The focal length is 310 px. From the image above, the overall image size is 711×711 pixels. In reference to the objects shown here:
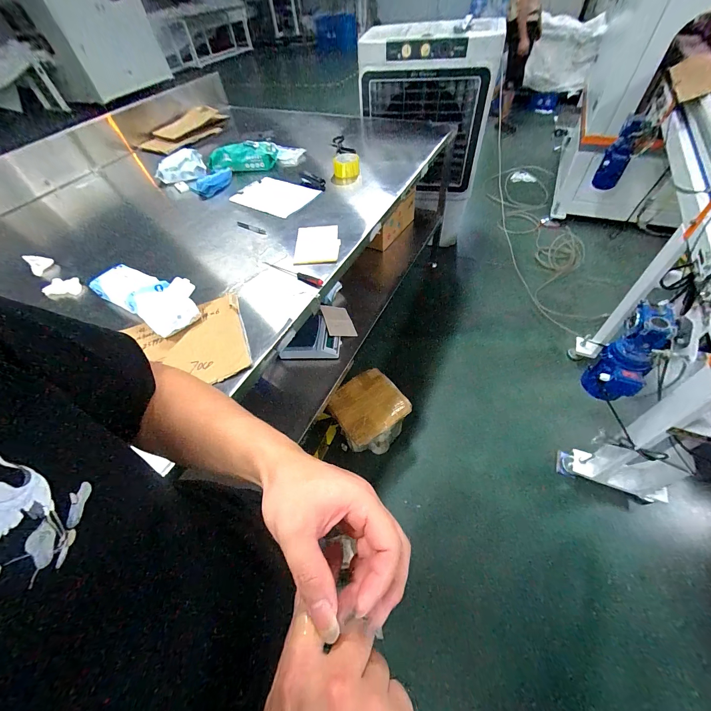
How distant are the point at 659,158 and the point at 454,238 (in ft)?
3.224

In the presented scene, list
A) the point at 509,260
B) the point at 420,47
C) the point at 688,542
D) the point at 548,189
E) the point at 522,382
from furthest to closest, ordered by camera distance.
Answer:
the point at 548,189 → the point at 509,260 → the point at 522,382 → the point at 420,47 → the point at 688,542

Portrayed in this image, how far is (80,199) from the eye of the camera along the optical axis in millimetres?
1325

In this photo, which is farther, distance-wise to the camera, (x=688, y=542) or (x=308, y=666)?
(x=688, y=542)

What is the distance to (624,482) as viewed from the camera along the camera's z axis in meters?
1.109

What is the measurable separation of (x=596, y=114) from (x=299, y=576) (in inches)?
97.71

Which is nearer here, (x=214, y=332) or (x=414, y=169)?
(x=214, y=332)

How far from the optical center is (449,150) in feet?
4.892

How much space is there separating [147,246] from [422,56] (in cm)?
141.7

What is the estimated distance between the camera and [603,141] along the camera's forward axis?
64.83 inches

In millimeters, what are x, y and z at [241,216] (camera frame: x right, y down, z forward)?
(-401, -488, 1075)

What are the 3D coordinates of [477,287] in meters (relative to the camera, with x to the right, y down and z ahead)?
(0.735, -0.410, 1.835)

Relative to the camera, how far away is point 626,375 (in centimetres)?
89.0

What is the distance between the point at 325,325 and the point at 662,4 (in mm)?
1982

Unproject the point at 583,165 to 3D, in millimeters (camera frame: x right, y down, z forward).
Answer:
(1326, -1103, 1774)

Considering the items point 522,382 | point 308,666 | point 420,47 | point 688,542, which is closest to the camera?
point 308,666

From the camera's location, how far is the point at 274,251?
938 millimetres

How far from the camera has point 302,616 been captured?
0.200 metres

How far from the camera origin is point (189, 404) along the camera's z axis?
1.032 feet

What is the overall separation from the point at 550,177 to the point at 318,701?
9.362 ft

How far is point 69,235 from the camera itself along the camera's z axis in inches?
51.68

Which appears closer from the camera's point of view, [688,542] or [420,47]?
[688,542]

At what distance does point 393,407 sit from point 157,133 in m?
1.603
